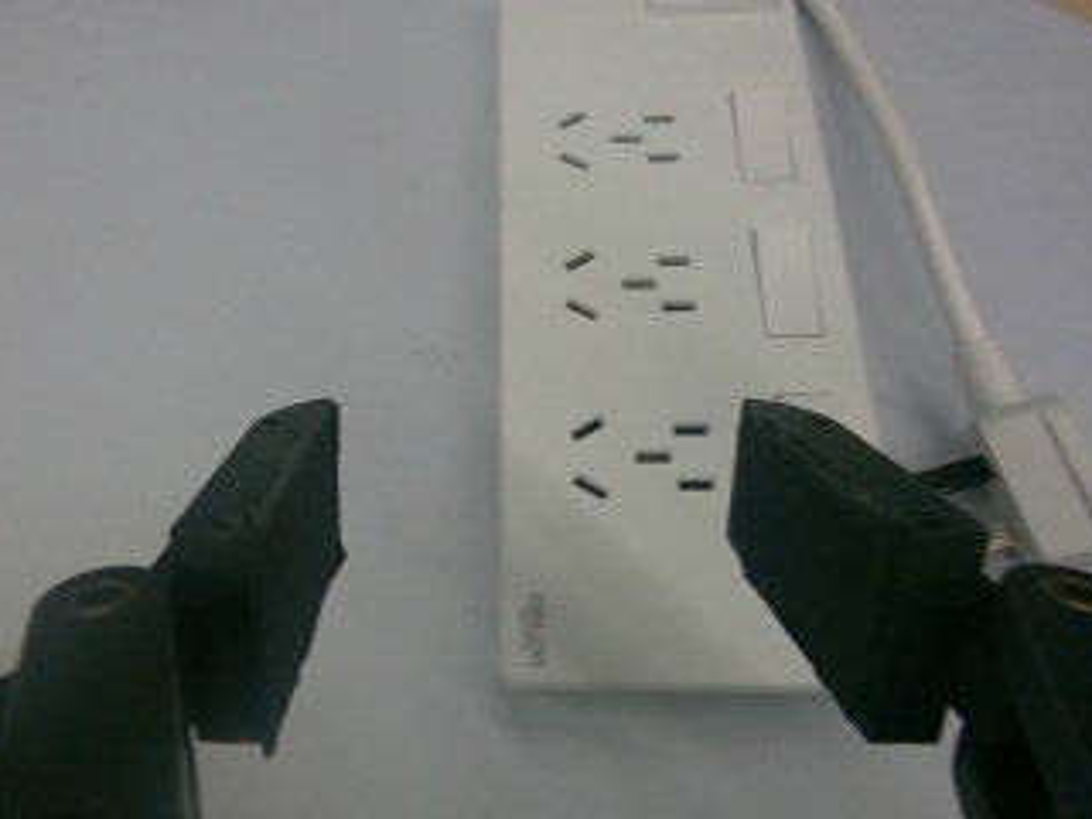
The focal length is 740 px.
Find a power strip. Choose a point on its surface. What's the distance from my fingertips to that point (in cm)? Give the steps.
Where the fingertips would meet: pixel (528, 452), depth ≈ 11.2 cm
Power strip: pixel (680, 298), depth ≈ 17.8 cm
Ahead = object depth − fingertip depth = 17.8 − 11.2 = 6.6 cm
Right of the fingertips ≈ 4.2 cm
Down from the fingertips ≈ -3.3 cm
Distance = √(ahead² + right² + down²) = √(6.6² + 4.2² + (-3.3)²) = 8.5 cm
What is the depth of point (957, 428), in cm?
18.6
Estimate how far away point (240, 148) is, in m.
0.24
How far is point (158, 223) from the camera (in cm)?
22.9
